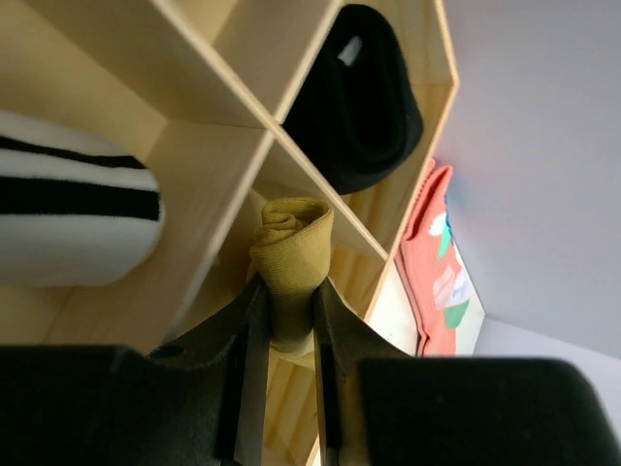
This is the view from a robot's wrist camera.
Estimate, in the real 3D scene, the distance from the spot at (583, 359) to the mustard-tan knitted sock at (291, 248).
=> 84.0 cm
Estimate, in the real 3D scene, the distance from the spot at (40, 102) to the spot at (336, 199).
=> 9.5 cm
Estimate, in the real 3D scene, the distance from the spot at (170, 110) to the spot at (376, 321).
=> 25.4 cm
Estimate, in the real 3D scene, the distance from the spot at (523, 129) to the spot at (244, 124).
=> 21.1 cm
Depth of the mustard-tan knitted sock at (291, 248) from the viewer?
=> 11.8 cm
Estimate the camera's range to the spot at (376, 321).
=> 32.3 cm
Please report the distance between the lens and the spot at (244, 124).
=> 10.8 cm
